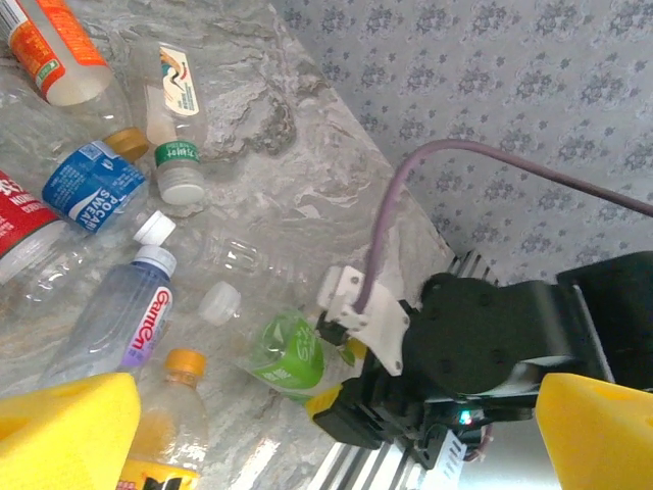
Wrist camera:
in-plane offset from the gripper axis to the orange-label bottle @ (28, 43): 24.7 cm left and 8.1 cm up
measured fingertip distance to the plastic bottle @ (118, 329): 23.6 cm
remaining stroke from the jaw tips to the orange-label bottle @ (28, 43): 28.3 cm
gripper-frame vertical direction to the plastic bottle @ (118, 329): down
